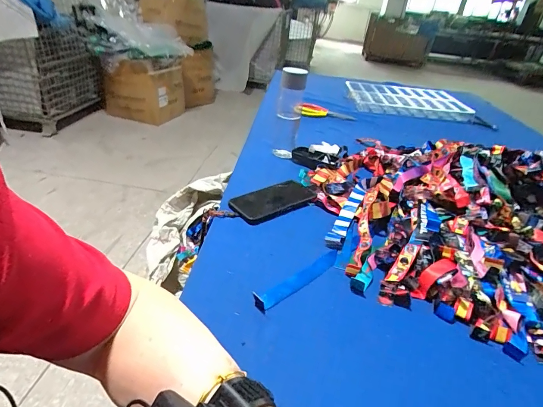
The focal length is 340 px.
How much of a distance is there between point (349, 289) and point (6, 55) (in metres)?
2.615

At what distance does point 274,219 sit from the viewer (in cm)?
59.1

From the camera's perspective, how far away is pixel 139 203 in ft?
6.203

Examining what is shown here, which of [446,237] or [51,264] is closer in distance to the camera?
[51,264]

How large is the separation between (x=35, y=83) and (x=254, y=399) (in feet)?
8.885

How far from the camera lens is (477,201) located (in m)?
0.557

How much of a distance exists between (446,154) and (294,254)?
1.396ft

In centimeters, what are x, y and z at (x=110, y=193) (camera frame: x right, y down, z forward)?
(-92.1, -5.6, 196.6)

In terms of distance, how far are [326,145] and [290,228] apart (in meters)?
0.380

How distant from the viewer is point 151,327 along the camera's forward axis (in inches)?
12.54

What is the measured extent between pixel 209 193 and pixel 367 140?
2.050ft

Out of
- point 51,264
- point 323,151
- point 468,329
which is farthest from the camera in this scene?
point 323,151

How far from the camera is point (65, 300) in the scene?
27.1 centimetres

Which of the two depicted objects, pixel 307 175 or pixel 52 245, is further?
pixel 307 175

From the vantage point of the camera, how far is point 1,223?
22.3 centimetres

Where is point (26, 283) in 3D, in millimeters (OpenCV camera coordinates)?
(-177, 58, 248)

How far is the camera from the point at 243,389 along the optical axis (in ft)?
0.844

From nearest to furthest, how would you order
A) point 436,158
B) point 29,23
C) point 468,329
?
1. point 468,329
2. point 436,158
3. point 29,23

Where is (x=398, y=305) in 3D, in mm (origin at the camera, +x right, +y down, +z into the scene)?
(168, 135, 453)

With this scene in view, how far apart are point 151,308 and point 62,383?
0.946 m

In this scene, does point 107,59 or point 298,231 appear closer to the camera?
point 298,231

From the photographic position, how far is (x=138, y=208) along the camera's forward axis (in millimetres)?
1872

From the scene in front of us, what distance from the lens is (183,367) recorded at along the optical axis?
0.924 feet
